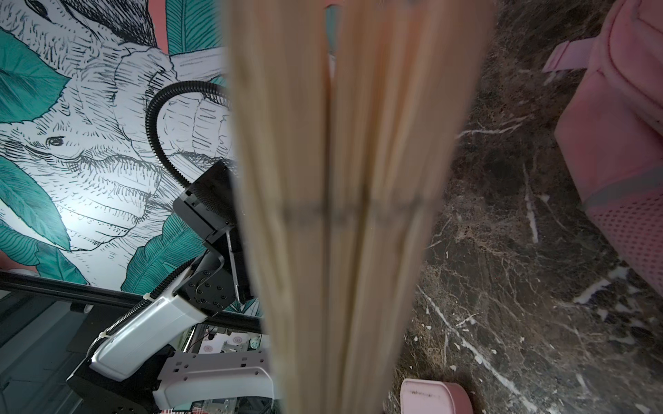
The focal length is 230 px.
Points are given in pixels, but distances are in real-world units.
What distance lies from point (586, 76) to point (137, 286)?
0.95 meters

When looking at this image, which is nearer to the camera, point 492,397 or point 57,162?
point 492,397

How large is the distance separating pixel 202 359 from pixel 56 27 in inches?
27.11

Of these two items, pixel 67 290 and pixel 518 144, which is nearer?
pixel 518 144

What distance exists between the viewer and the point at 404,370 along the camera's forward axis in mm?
338

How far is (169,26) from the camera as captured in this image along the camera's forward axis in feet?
1.47

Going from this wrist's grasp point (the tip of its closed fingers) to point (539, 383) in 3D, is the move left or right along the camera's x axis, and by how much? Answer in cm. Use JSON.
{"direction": "right", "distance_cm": 17.6}

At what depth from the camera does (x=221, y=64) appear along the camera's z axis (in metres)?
0.48

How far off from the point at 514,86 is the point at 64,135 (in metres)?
0.83

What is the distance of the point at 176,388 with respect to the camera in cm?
6.1

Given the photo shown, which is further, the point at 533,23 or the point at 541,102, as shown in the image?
the point at 533,23

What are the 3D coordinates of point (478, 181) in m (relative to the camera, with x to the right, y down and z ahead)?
(0.195, -0.040, 0.303)

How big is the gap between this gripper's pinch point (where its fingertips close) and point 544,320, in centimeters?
21.7

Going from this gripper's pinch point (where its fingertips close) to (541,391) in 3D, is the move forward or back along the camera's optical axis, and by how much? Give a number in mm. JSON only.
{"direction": "forward", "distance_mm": 94}

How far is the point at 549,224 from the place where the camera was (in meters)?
0.21

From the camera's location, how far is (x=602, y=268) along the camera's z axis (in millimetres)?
174

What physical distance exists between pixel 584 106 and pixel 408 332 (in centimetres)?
31.0

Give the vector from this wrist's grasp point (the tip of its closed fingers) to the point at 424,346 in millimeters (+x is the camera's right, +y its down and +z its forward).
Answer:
(131, 117, 221)

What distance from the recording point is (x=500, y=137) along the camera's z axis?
0.948 ft

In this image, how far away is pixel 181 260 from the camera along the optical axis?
65.1 centimetres

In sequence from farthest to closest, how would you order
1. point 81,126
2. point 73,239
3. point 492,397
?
point 73,239 → point 81,126 → point 492,397

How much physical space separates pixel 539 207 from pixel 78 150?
82.4 centimetres

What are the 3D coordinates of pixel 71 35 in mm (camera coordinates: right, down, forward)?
(-482, -317, 436)

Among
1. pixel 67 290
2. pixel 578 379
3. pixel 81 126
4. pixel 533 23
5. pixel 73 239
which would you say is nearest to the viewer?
pixel 578 379

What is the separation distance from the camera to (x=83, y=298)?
2.158 ft

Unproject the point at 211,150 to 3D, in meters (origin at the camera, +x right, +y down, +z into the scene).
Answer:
(-0.275, -0.141, 0.544)

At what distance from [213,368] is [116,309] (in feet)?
1.84
